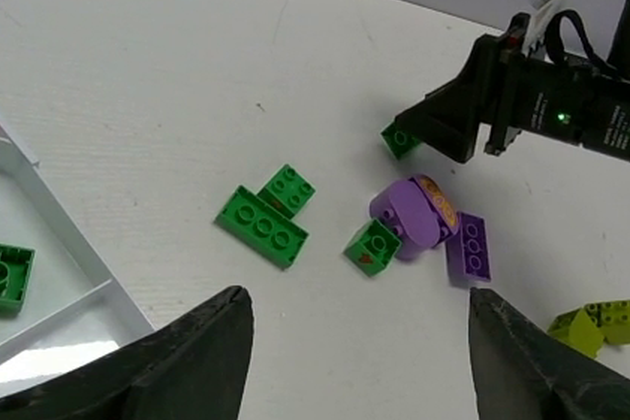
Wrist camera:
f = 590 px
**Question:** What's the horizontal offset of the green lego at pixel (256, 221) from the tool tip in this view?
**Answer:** Left by 86 millimeters

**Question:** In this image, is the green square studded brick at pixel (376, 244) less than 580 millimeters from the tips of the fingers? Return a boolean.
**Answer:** True

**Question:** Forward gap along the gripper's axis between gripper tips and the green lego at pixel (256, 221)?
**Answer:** 196 millimeters

